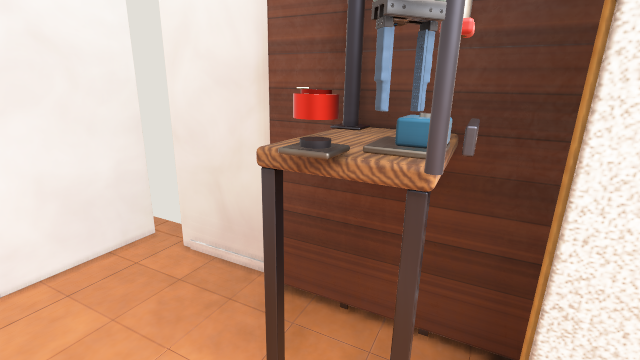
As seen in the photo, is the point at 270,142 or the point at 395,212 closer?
the point at 395,212

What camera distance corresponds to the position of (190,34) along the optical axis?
5.048 ft

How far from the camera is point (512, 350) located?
1.119 meters

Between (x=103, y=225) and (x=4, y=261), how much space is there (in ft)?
1.406

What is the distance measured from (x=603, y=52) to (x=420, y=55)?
28.1 centimetres

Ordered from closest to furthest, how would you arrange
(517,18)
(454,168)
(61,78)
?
(517,18) < (454,168) < (61,78)

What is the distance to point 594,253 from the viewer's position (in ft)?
1.663

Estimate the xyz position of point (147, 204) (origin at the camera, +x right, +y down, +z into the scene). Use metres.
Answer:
(-1.087, 0.154, 2.020)

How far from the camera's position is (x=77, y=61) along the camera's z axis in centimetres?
156.8

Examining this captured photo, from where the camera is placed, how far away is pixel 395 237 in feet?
3.993

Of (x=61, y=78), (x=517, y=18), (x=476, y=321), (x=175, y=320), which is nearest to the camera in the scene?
(x=517, y=18)

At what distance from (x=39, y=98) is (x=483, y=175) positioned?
6.174ft

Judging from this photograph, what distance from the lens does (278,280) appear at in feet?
2.701

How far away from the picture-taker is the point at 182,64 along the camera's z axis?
5.268ft

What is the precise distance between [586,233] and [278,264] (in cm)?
62.2

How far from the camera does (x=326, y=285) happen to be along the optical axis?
1418mm

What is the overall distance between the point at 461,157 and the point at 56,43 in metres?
1.824

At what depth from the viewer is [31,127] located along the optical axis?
144.4cm

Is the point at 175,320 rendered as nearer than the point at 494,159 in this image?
No

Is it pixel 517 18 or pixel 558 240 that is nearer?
pixel 558 240

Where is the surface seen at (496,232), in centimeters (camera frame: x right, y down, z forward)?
(58.0, 17.2, 105.3)

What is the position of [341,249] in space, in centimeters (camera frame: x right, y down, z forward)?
(9.0, 29.0, 133.8)

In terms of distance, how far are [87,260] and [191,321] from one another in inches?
33.96
